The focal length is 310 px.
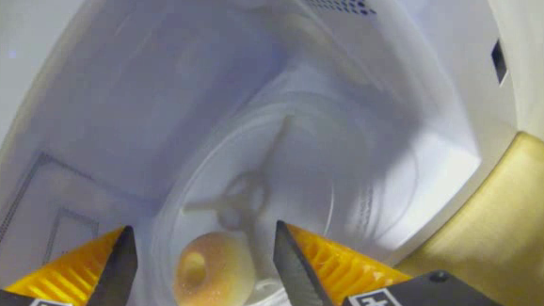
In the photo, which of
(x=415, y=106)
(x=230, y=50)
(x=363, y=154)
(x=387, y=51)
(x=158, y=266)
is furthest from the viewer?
(x=230, y=50)

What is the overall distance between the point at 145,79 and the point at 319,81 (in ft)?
0.54

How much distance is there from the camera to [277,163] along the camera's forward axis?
0.24 m

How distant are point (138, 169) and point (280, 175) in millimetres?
162

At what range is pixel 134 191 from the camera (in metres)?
0.31

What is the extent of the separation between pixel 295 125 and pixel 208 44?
12.5 centimetres

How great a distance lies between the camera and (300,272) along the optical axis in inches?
4.40

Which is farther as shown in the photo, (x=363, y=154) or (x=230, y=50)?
(x=230, y=50)

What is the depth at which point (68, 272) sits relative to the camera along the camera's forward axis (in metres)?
0.08

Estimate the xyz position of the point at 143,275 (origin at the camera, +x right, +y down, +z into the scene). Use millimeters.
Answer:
(-110, 137, 245)

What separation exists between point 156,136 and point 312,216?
18.8cm

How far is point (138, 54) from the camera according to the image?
246 mm

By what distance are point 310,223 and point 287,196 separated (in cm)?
3.2

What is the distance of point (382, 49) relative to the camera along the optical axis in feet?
0.36

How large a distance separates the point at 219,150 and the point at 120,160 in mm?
106

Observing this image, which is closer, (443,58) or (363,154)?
(443,58)

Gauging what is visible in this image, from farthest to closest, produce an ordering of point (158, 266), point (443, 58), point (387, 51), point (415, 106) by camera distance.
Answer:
point (158, 266), point (415, 106), point (387, 51), point (443, 58)

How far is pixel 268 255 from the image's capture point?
20.0 centimetres

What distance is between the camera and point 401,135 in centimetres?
18.0

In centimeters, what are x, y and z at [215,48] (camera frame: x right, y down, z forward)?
(-5.4, -11.6, 27.6)

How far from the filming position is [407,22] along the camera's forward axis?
0.252 ft

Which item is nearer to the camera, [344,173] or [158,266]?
[344,173]

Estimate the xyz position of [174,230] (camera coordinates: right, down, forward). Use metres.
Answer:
(-0.087, 0.086, 0.267)
